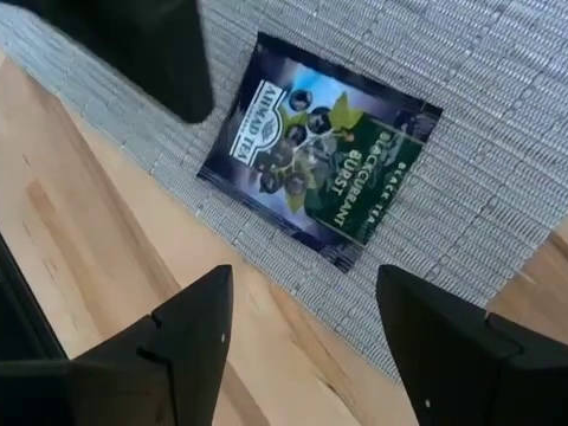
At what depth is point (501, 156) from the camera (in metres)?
0.12

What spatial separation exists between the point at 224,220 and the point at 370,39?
0.09 metres

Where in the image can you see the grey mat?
(553,107)

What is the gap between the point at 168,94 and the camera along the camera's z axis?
11.5cm

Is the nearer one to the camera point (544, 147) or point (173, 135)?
point (544, 147)

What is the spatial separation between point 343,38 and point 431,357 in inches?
4.42

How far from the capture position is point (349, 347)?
144 millimetres

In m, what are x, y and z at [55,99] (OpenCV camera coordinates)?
(-0.125, -0.062, 0.203)

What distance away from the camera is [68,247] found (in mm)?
205

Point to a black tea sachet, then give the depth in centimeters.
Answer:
(321, 153), 14.4 centimeters

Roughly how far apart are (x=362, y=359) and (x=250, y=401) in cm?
5.5

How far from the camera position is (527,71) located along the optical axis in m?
0.12

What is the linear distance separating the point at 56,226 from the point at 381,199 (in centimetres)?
17.7

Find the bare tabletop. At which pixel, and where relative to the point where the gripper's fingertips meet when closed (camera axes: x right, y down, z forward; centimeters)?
(92, 237), offset (-10.7, -0.6, 8.8)

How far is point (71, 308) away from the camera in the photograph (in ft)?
0.68

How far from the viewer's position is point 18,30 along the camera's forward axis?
0.699 feet

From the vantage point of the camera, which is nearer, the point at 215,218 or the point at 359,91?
the point at 359,91

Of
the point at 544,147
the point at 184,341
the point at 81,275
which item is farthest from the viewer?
the point at 81,275

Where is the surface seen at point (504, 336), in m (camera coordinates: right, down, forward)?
(0.037, 0.021, 0.065)

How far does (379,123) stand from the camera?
0.14 metres
